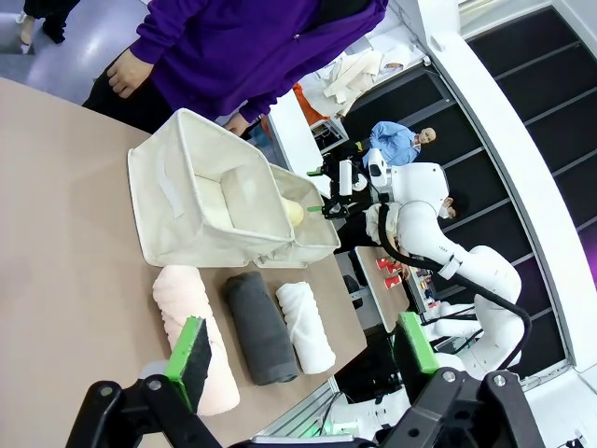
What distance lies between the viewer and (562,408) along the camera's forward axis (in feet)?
8.453

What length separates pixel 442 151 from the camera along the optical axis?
4.051 m

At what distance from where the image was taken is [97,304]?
0.373m

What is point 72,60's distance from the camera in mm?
1345

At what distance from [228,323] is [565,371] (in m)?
4.659

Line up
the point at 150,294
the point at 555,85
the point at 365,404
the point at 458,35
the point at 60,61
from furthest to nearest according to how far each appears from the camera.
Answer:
1. the point at 458,35
2. the point at 555,85
3. the point at 60,61
4. the point at 365,404
5. the point at 150,294

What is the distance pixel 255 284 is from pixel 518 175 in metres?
4.093

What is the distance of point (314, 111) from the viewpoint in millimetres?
2324

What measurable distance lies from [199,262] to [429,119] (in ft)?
14.166

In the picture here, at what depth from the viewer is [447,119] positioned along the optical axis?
13.197 ft

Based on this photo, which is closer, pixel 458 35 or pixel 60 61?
pixel 60 61

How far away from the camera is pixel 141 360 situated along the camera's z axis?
39.4 cm

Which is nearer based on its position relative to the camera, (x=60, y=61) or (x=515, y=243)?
(x=60, y=61)

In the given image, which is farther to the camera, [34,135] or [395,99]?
[395,99]

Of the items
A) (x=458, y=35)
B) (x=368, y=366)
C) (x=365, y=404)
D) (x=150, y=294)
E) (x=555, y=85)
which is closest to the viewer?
(x=150, y=294)

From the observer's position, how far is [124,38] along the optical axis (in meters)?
1.836

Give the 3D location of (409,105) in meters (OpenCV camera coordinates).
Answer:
(1.524, -1.692, 4.250)

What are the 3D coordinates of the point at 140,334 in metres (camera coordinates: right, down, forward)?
(-0.216, 0.144, 0.414)

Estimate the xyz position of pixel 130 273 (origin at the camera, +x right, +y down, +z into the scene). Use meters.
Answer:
(-0.242, 0.064, 0.445)

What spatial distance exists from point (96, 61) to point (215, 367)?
1.910m

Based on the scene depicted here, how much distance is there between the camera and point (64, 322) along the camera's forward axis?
31.9 cm

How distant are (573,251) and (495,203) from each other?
1213 millimetres

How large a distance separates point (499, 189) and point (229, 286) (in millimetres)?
4145
